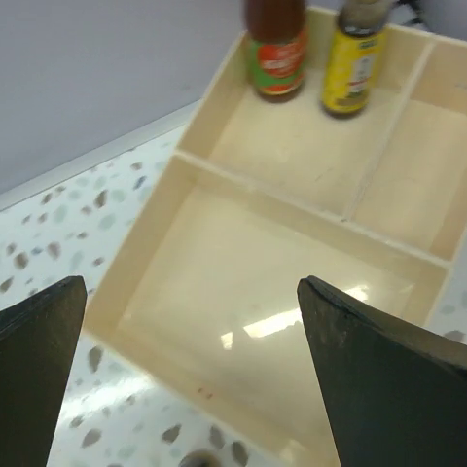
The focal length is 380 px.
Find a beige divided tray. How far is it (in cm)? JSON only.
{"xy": [273, 195], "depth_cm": 29.3}
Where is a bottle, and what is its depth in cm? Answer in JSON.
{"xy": [275, 21], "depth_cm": 29.4}
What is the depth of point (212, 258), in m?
0.364
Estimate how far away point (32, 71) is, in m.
0.327
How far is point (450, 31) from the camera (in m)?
0.388
